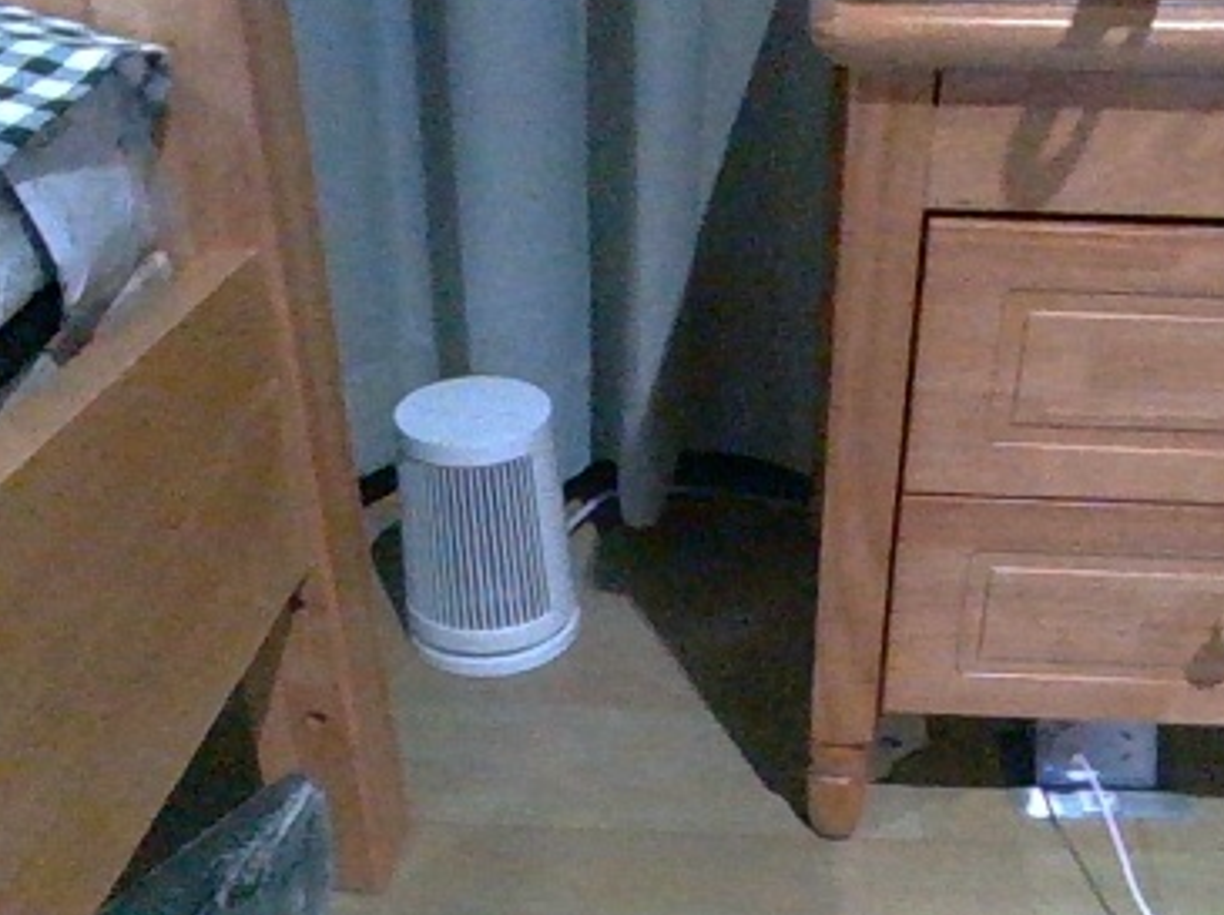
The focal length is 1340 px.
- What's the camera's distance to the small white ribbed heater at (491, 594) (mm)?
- About 952 mm
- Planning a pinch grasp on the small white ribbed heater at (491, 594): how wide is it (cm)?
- About 10.9 cm
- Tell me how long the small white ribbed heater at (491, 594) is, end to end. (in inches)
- About 8.4 in
